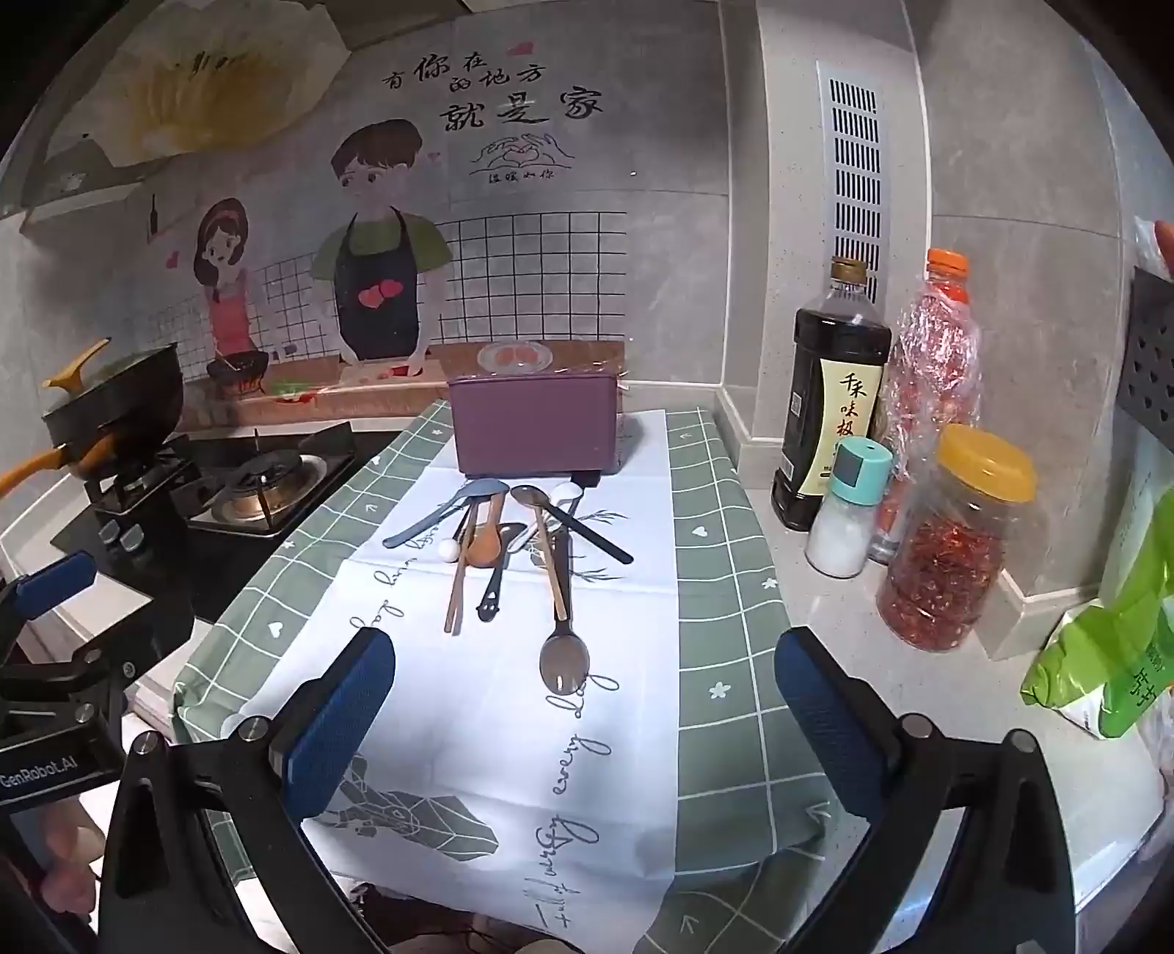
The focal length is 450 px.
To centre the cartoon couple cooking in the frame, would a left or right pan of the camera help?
left
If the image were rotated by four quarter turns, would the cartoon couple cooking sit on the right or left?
left
